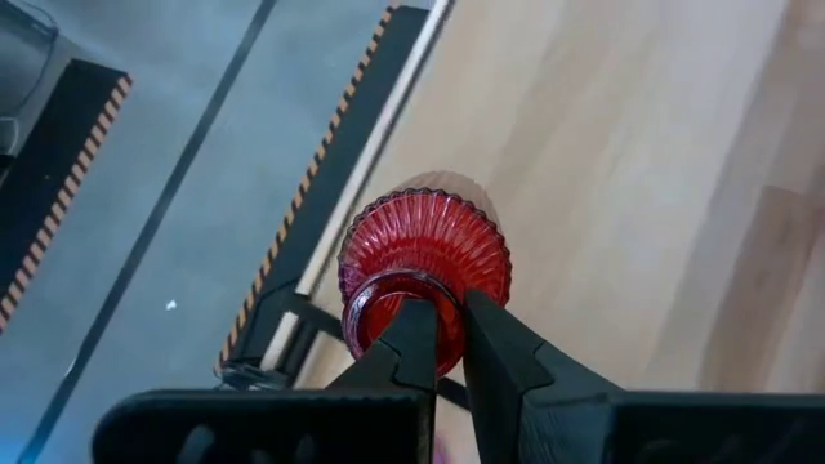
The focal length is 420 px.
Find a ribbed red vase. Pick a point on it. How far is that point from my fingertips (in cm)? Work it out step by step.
Where the fingertips would meet: at (453, 308), depth ~ 11.0 cm
Ribbed red vase: at (426, 251), depth ~ 11.2 cm
Ahead = object depth - fingertip depth = 11.2 - 11.0 = 0.2 cm
Right of the fingertips ~ -0.7 cm
Down from the fingertips ~ -1.5 cm
Distance = sqrt(ahead**2 + right**2 + down**2) = sqrt(0.2**2 + (-0.7)**2 + (-1.5)**2) = 1.7 cm
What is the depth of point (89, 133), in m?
1.89
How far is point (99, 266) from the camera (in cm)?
168.8
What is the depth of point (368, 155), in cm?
45.8
